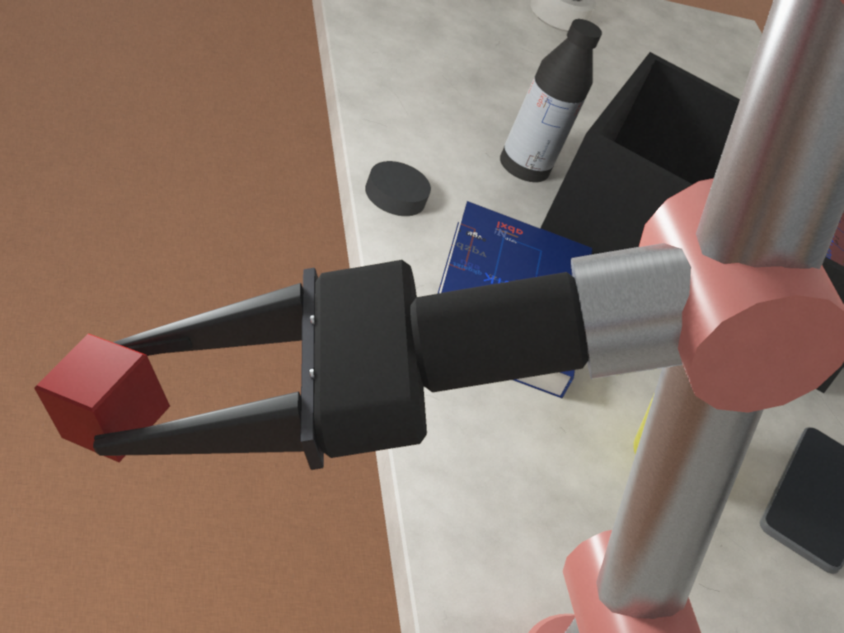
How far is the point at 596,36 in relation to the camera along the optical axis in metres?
1.204

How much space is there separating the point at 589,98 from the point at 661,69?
0.156 m

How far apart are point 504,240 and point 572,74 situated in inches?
6.98

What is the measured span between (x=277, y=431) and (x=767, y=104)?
0.240 metres

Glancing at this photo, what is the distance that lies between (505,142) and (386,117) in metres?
0.126

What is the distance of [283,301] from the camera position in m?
0.601

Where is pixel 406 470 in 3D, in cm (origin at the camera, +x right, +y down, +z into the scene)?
(-1.1, 11.4, 97.2)

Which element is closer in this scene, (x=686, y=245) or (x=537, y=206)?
(x=686, y=245)

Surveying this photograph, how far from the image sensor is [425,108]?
1335mm

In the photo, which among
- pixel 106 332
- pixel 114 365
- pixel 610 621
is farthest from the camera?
pixel 106 332

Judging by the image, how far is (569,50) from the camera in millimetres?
1214

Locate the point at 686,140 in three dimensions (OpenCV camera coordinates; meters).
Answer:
(0.269, -0.179, 1.334)

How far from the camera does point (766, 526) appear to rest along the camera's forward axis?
1.038 metres

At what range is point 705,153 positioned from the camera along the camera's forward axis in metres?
1.334

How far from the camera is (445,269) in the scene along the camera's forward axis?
115.6 cm

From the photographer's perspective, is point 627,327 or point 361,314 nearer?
point 627,327

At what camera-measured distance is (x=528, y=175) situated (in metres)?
1.292
